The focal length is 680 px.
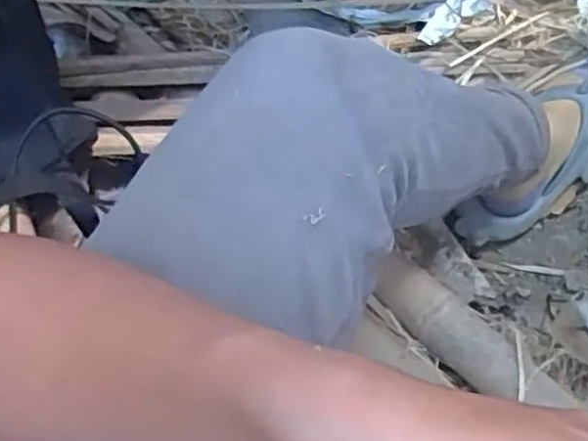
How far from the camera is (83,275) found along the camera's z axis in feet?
1.026

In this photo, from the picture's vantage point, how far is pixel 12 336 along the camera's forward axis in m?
0.301

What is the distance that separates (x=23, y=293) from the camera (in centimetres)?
31.1

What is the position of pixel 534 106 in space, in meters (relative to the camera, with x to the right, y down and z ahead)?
(0.231, -0.109, 0.623)

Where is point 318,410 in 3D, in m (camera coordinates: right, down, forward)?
(0.009, 0.058, 0.231)

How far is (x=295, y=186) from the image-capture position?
1.102 ft

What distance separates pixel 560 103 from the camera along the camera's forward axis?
2.358 ft

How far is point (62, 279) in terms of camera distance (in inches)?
12.32

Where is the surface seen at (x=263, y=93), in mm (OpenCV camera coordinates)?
(-14, -65, 345)

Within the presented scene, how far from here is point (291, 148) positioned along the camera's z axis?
0.338 metres

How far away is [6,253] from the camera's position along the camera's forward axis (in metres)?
0.333

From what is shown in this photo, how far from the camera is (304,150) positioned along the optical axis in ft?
1.107
